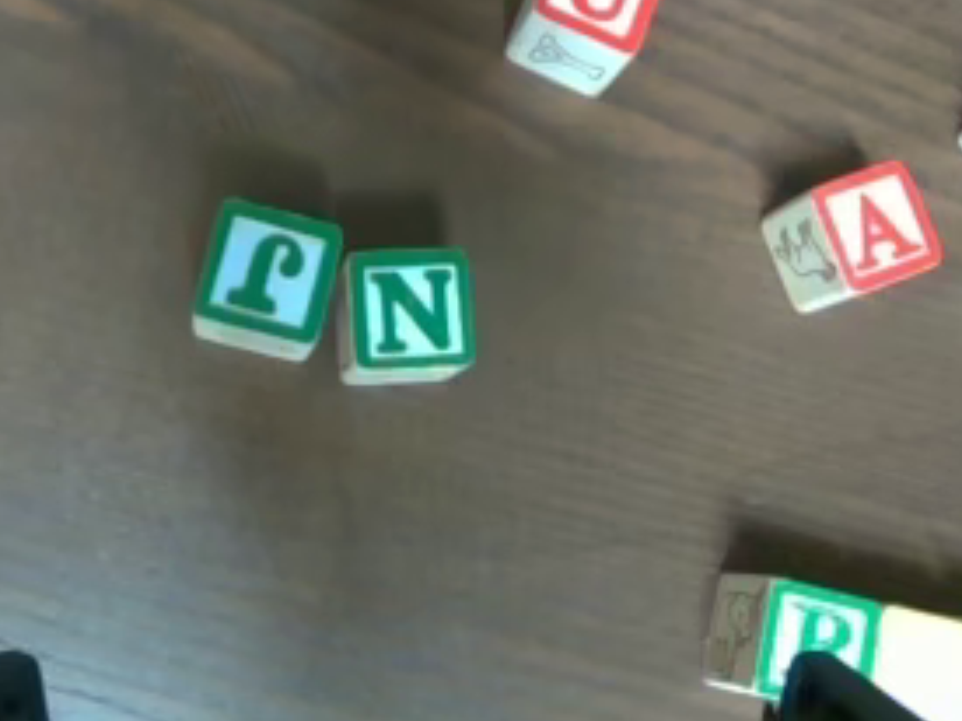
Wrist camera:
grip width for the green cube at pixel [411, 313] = 31 mm.
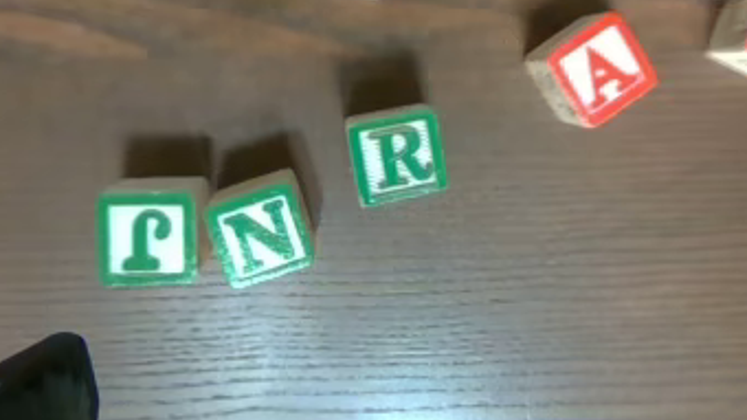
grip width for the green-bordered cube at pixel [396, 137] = 30 mm.
